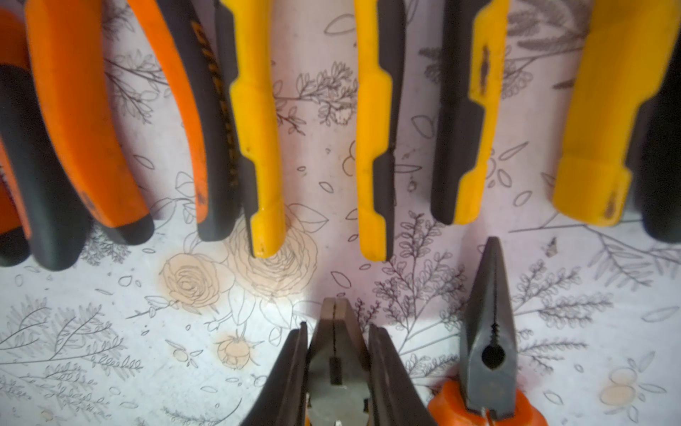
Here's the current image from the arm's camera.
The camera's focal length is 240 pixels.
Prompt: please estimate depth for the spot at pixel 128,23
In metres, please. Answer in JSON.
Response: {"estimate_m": 0.077}

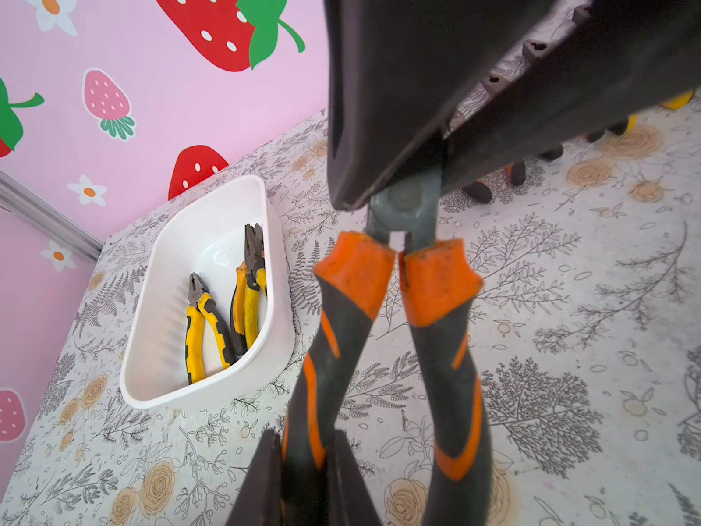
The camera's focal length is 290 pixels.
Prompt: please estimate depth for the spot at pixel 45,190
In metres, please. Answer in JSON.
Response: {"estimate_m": 0.485}

